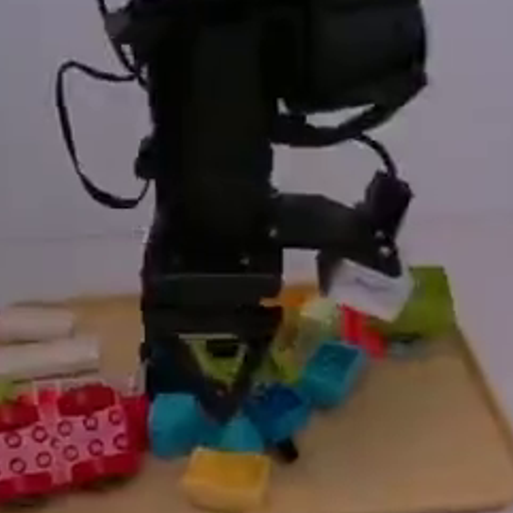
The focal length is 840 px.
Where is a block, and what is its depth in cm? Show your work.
Position in the image: (220, 482)
Edges: (181, 478), (266, 486)
Size in the image = sqrt((266 - 181)^2 + (486 - 478)^2) = 85 px
Actual size ≈ 5.1 cm
Depth = focal length * actual size / size in the image = 840 * 5.1 / 85 = 50.4 cm
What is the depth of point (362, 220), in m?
0.421
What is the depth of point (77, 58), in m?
0.742
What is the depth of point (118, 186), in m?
0.809
